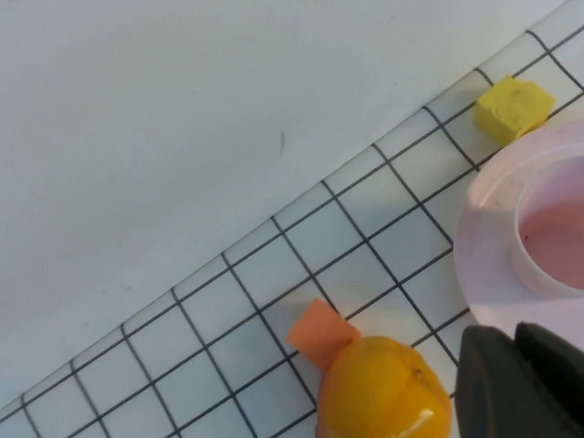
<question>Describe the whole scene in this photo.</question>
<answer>A white surface with a grid of black lines runs diagonally across the photo, with a plain pale area at the upper left. On the right, a pale pink cup and plate are partly in view with a yellow block beside them. Near the bottom are an orange block and a shiny, rounded orange-yellow object, with dark gripper parts at the lower right.</answer>
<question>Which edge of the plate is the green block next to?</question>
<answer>The block is yellow, not green; it's by the upper-left edge.</answer>
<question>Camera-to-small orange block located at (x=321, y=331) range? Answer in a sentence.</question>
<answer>The camera is 0.394 m from the small orange block located at (x=321, y=331).</answer>
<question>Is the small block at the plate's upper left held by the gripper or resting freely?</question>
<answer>Resting freely</answer>
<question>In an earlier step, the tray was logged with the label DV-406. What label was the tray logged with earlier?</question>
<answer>DV-406</answer>
